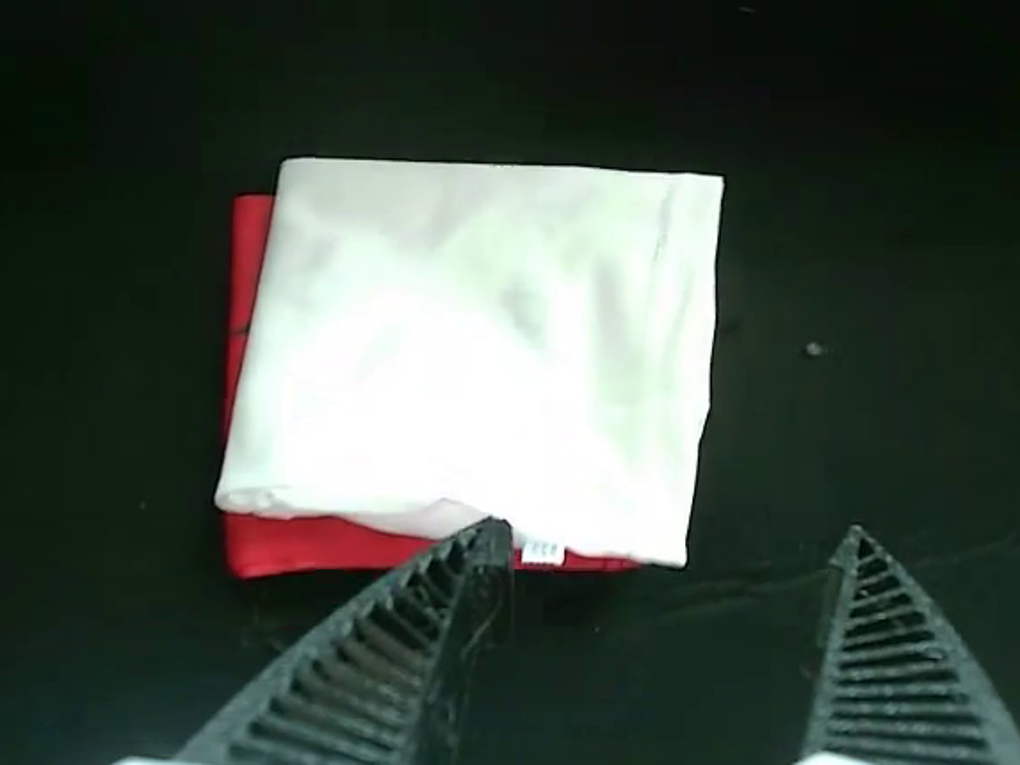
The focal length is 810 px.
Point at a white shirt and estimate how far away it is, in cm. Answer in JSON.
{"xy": [472, 358], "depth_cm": 30.0}
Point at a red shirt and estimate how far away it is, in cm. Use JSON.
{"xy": [267, 543], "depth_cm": 28.0}
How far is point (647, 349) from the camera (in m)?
0.32
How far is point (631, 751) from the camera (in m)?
0.32
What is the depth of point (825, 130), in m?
0.40
